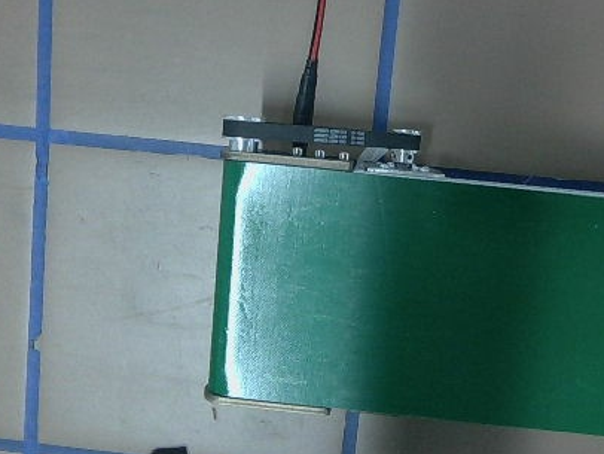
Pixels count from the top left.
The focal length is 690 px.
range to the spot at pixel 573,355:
413 mm
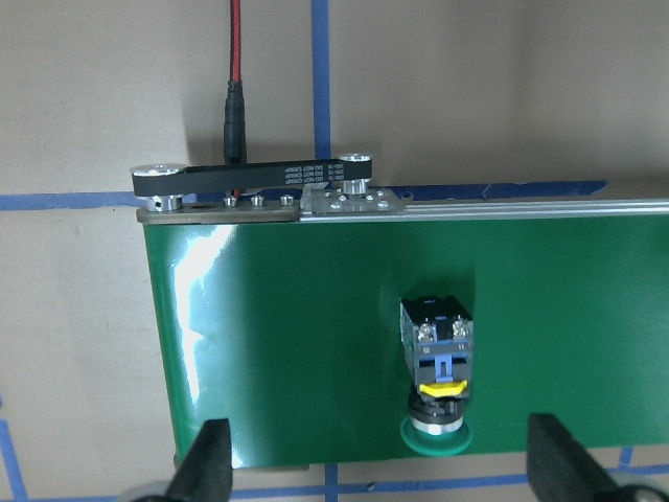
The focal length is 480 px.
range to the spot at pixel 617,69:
300 mm
